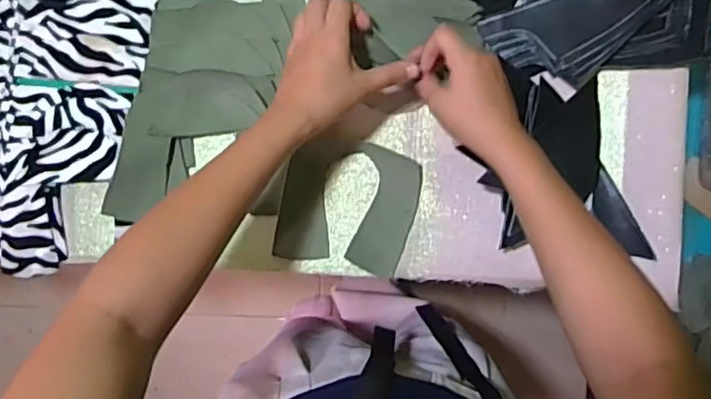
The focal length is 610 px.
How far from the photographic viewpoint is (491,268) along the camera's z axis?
1.898 ft

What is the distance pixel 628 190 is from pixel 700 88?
214 mm

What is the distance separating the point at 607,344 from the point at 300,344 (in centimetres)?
36.9

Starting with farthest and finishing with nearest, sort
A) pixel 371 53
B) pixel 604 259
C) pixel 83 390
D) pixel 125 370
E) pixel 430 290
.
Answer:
pixel 430 290, pixel 371 53, pixel 604 259, pixel 125 370, pixel 83 390

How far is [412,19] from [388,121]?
3.78 inches

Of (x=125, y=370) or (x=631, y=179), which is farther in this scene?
(x=631, y=179)

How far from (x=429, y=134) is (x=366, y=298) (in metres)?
0.699

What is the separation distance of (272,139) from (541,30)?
279mm

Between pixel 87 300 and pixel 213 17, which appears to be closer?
pixel 87 300

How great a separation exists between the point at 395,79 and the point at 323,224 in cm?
16.2

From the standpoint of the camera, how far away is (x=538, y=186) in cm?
44.9

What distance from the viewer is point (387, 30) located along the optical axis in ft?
1.819

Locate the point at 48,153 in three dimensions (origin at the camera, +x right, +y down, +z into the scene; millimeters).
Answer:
(-288, -43, 567)

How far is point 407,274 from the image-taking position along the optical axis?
1.925ft

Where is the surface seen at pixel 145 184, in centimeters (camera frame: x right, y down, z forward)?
(-19.6, -1.4, 56.5)

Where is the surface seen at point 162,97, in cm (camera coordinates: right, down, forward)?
(-17.8, -9.4, 55.8)

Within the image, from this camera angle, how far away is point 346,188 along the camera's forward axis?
584 mm

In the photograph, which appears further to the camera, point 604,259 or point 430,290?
point 430,290

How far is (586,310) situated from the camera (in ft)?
1.356

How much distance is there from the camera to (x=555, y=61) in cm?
55.3

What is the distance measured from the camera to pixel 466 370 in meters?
0.609

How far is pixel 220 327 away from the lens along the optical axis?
138.1 centimetres

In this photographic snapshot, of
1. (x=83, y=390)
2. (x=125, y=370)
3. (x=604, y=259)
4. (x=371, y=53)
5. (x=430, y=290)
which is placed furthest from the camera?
(x=430, y=290)
